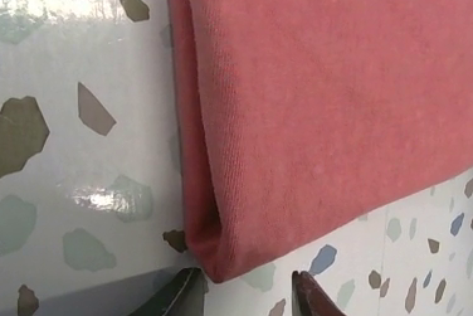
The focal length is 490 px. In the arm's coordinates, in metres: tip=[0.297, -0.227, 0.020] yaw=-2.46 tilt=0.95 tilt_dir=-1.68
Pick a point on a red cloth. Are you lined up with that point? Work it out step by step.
Red cloth: at (357, 32)
Where the gripper would land, going straight down: (245, 280)
Gap right in the picture ≈ 0.042 m
Gap up in the picture ≈ 0.074 m
Picture right, in the arm's axes = (cos(yaw), sin(yaw)) = (cos(-2.46), sin(-2.46)) = (-0.777, -0.630)
Picture up, in the arm's axes = (-sin(yaw), cos(yaw)) = (0.630, -0.777)
Move = gap right × picture right + gap up × picture up = 0.042 × (-0.777, -0.630) + 0.074 × (0.630, -0.777) = (0.014, -0.084) m
Goal = tip + move = (0.297, -0.227) + (0.014, -0.084) = (0.311, -0.311) m
Distance to move = √(0.014² + (-0.084)²) = 0.085 m
Lined up (within 0.02 m)? 0.085 ≥ 0.02, so no
